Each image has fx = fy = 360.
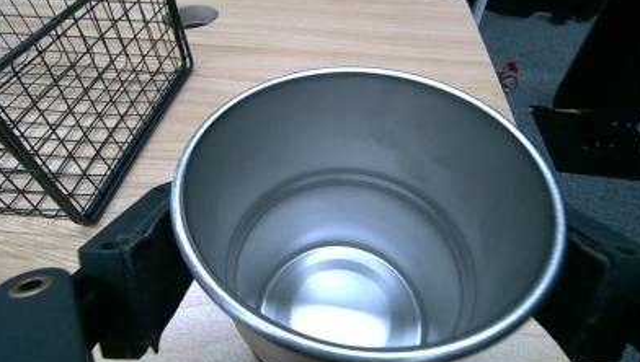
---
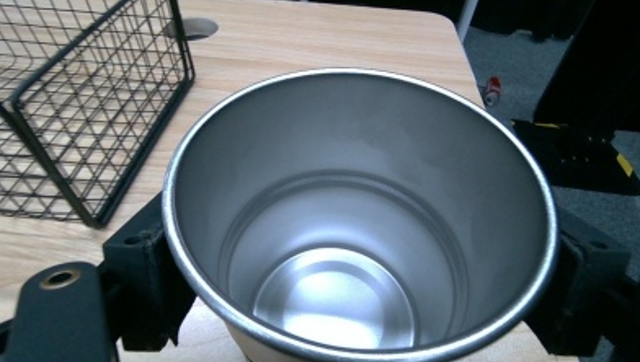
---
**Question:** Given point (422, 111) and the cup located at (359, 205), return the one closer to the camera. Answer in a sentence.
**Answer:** Of point (422, 111) and the cup located at (359, 205), the lower depth value goes to point (422, 111).

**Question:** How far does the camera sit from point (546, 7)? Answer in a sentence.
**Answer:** Point (546, 7) has a depth from the camera of 175.5 cm.

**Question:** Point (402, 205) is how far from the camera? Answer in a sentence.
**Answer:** From where the picture was taken, point (402, 205) is about 11.4 cm away.

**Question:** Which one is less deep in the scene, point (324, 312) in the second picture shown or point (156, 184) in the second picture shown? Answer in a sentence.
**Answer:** Of point (324, 312) in the second picture shown and point (156, 184) in the second picture shown, the one in front from the camera's view is point (324, 312) in the second picture shown.

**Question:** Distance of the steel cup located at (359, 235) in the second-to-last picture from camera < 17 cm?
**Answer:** yes

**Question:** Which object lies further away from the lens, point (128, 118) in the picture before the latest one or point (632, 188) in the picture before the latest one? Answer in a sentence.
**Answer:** Between point (128, 118) in the picture before the latest one and point (632, 188) in the picture before the latest one, the greater distance from the camera belongs to point (632, 188) in the picture before the latest one.

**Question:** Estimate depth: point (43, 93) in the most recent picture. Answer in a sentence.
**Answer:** Along the camera's viewing axis, point (43, 93) in the most recent picture is 24.6 cm out.

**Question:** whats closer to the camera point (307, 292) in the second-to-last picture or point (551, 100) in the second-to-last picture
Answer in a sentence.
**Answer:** Point (307, 292) in the second-to-last picture and point (551, 100) in the second-to-last picture differ in depth, and the closer of them is point (307, 292) in the second-to-last picture.

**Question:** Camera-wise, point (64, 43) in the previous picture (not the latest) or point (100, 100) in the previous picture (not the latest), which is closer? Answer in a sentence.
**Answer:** Depth-wise, of point (64, 43) in the previous picture (not the latest) and point (100, 100) in the previous picture (not the latest), the nearer is point (100, 100) in the previous picture (not the latest).

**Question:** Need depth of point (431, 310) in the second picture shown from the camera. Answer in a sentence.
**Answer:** From where the picture was taken, point (431, 310) in the second picture shown is about 10.3 cm away.

